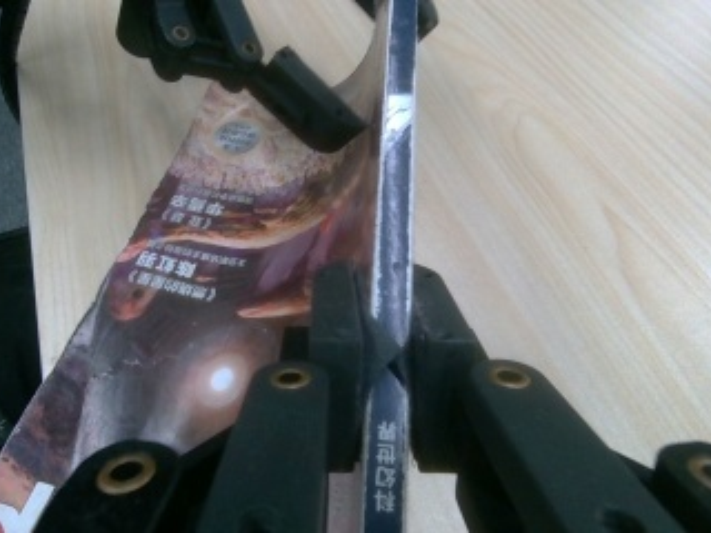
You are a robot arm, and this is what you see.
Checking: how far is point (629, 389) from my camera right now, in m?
0.187
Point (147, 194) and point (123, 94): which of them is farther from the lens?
point (123, 94)
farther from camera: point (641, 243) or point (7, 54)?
point (7, 54)
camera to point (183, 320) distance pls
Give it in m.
0.190
